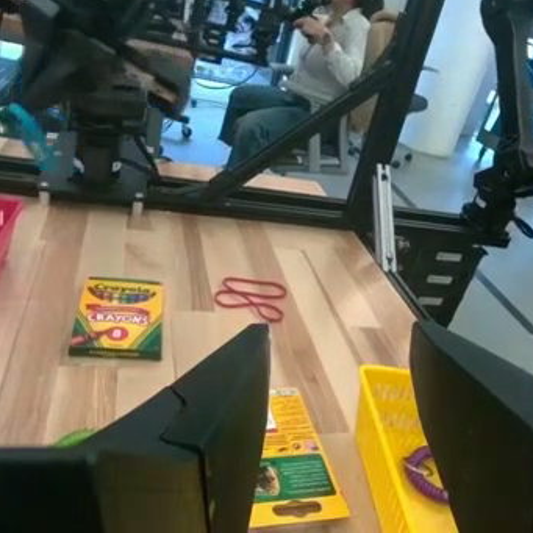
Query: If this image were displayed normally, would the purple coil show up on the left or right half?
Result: right
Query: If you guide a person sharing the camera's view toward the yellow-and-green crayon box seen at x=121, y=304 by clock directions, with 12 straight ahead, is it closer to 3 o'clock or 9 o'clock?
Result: 9 o'clock
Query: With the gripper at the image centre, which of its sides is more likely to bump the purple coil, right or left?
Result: right
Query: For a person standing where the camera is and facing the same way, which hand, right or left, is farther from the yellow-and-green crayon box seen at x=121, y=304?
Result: right
